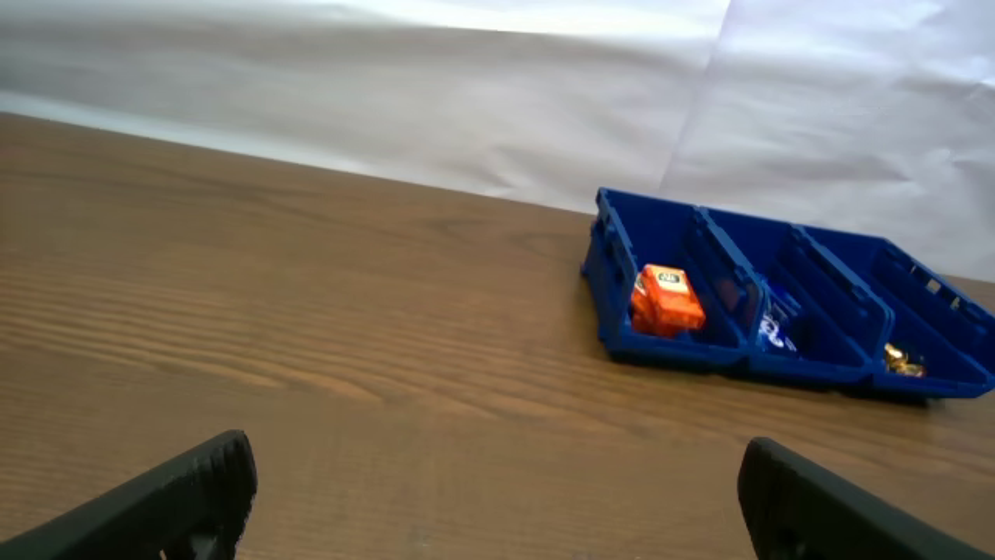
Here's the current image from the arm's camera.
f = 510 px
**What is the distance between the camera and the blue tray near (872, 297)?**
~0.377 metres

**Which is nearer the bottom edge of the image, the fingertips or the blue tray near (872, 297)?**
the fingertips

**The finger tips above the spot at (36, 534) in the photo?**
yes

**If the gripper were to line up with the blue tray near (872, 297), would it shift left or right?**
right

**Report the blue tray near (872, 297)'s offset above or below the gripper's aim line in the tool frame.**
0.105 metres down

